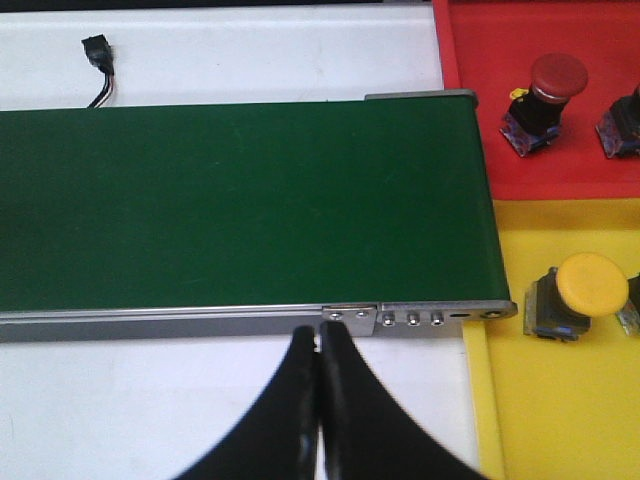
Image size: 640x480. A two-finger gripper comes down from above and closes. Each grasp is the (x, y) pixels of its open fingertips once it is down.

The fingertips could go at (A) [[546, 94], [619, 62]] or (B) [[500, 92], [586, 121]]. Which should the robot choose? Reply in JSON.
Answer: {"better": "B", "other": "finger_hits_object"}

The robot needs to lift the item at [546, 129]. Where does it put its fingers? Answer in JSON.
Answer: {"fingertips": [[507, 83], [585, 115]]}

